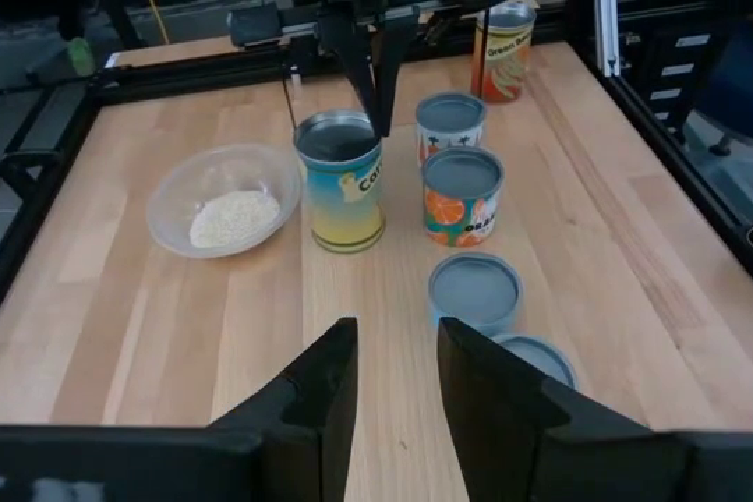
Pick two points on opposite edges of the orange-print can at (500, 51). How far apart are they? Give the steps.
Real span ≈ 6.6 cm
Opposite edges: (474, 47), (527, 56)
Span in the image = √((527 − 474)² + (56 − 47)²) = 54 px
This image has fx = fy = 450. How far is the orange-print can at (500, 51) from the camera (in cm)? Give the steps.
Distance = focal length × real span ÷ span in the image = 450 × 6.6 ÷ 54 = 55.0 cm
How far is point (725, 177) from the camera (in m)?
1.367
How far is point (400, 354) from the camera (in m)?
0.330
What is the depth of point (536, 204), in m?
0.468
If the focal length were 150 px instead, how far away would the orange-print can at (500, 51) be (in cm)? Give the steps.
Distance = focal length × real span ÷ span in the image = 150 × 6.6 ÷ 54 = 18.3 cm
